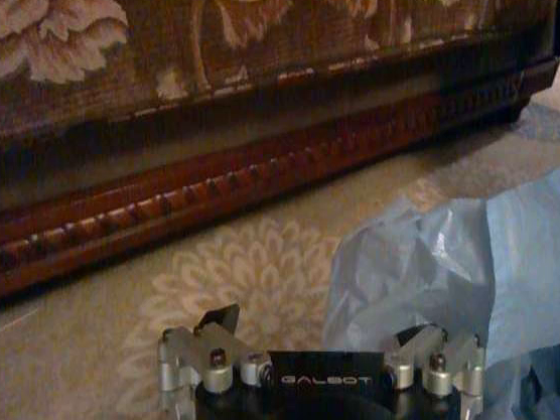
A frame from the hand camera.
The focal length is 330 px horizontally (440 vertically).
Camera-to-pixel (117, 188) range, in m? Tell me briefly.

The picture puts pixel (117, 188) at a depth of 0.496 metres.

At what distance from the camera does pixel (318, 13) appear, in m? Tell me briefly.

Pixel (318, 13) lies at roughly 0.458 metres from the camera.

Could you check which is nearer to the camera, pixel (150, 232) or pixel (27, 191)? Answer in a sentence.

In the depth comparison of pixel (150, 232) and pixel (27, 191), the closer one is pixel (27, 191).

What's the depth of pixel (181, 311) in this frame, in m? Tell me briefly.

The distance between the lens and pixel (181, 311) is 0.551 metres.

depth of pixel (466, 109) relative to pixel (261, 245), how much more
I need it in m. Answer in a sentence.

The depth of pixel (466, 109) exceeds that of pixel (261, 245) by 0.225 metres.

